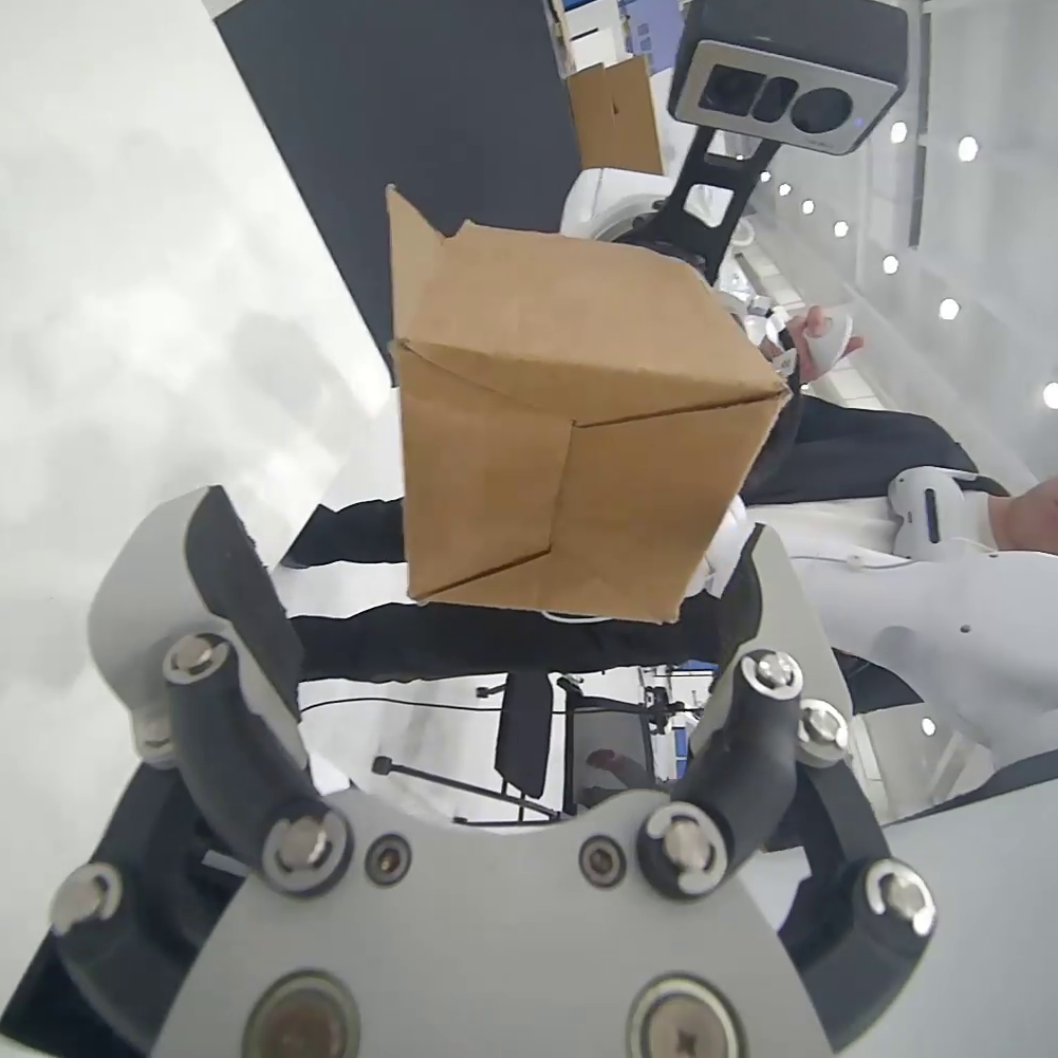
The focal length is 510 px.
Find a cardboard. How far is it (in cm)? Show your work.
Location: (586, 405)
Endpoints: (401, 394), (770, 427)
Size in the image = sqrt((770 - 401)**2 + (427 - 394)**2) = 370 px
Physical size ~ 7.8 cm
Distance from the camera = focal length * physical size / size in the image = 510 * 7.8 / 370 = 10.8 cm
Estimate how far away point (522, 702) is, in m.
1.627
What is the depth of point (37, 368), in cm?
26.4
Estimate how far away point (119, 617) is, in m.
0.075
